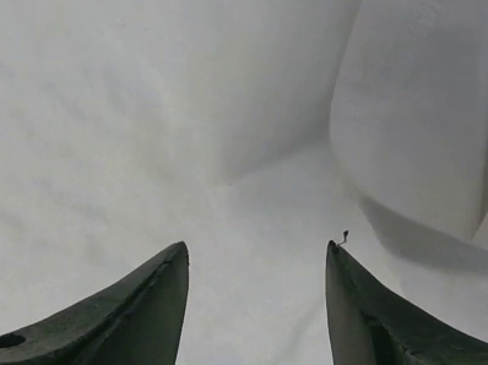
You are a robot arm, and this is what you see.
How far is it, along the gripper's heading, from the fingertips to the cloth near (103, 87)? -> 0.041 meters
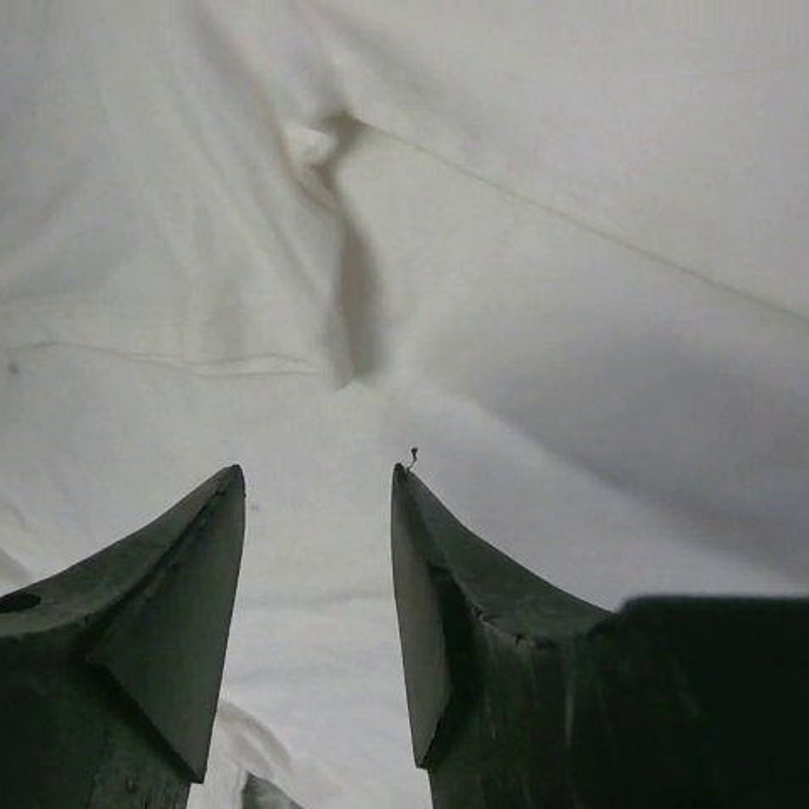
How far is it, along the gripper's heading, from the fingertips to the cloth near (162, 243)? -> 0.095 meters
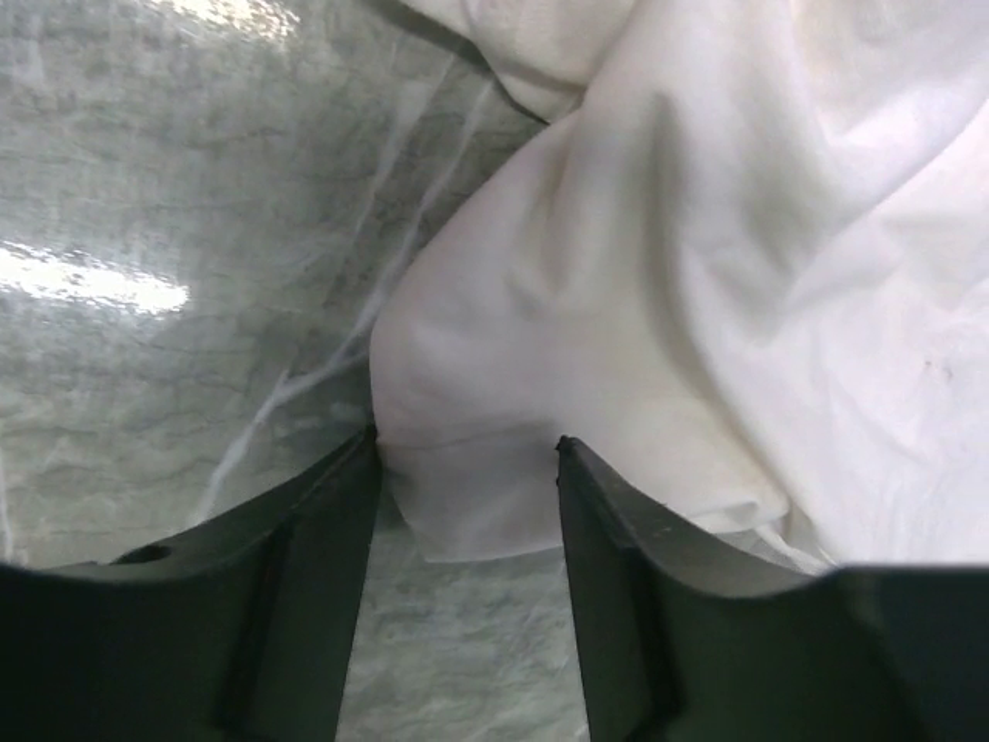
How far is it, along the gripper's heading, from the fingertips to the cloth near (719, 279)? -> 0.017 meters
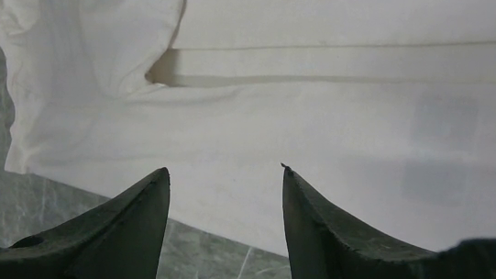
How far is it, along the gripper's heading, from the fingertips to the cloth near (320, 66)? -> 0.098 meters
